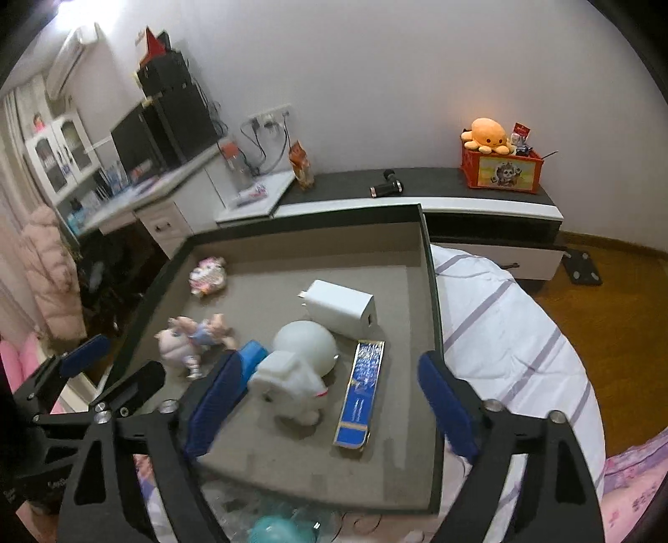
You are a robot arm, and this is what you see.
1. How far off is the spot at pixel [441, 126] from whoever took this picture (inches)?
Approximately 34.0 in.
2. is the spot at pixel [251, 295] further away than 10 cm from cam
Yep
